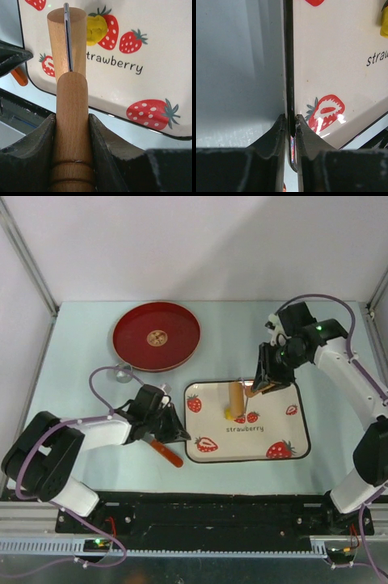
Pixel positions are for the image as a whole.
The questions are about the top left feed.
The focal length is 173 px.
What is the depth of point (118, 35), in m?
0.26
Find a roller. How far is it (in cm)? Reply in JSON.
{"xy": [58, 44], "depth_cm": 17.4}
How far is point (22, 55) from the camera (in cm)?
34.2
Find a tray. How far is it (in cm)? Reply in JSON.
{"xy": [181, 60], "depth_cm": 23.8}
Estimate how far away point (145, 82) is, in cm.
28.2
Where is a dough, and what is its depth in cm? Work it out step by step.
Position in the image: (96, 29)
Edge pixels: (97, 15), (97, 42)
Span in the image = 42 - 15 = 27 px
Physical span ≈ 4.0 cm
Distance from the camera = focal length · physical span / span in the image = 173 · 4.0 / 27 = 25.6 cm
